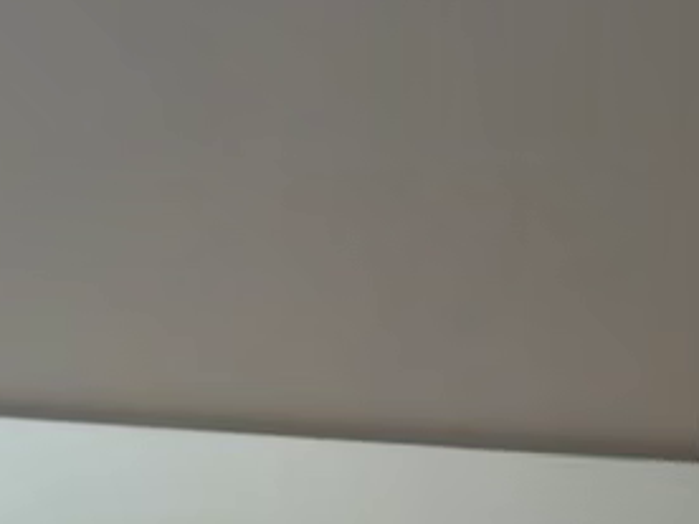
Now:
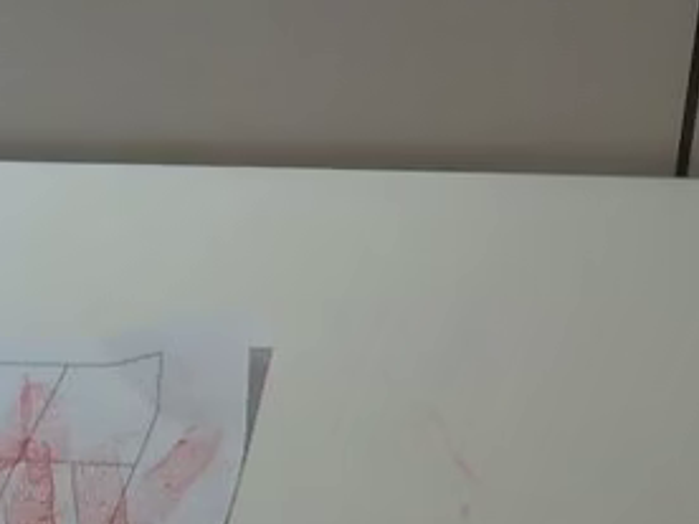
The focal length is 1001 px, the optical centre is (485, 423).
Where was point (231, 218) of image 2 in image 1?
[338, 487]
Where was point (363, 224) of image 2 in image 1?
[447, 496]
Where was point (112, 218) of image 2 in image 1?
[240, 482]
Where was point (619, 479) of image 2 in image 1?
out of view
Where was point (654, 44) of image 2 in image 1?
[687, 364]
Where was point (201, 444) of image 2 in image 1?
out of view
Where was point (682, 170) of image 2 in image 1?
out of view
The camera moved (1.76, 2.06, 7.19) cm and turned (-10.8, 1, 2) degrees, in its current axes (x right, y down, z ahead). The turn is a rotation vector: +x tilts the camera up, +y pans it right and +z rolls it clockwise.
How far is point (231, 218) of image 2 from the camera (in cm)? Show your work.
In image 1: (338, 487)
Lens distortion: small
Without the rotation = (338, 487) rotated by (10.8, -1, -2) degrees = (318, 303)
Disparity in x = 318 - 231 = 87 px
Pixels from centre = 318 - 485 = -167 px
Depth = (focal length × move right - pixels from centre × move ahead) / disparity = (1001 × 1.76 - (-167) × 7.19) / 87 = (1761.76 - (-1200.73)) / 87 = 2962.49 / 87 = 34.1 cm
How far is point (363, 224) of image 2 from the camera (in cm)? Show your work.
In image 1: (447, 496)
Lens distortion: small
Without the rotation = (447, 496) rotated by (10.8, -1, -2) degrees = (429, 308)
Disparity in y = 308 - 224 = 84 px
Pixels from centre = 308 - 423 = -115 px
Depth = (focal length × move down - pixels from centre × move ahead) / disparity = (1001 × 2.06 - (-115) × 7.19) / 84 = (2062.06 - (-826.85)) / 84 = 2888.91 / 84 = 34.4 cm
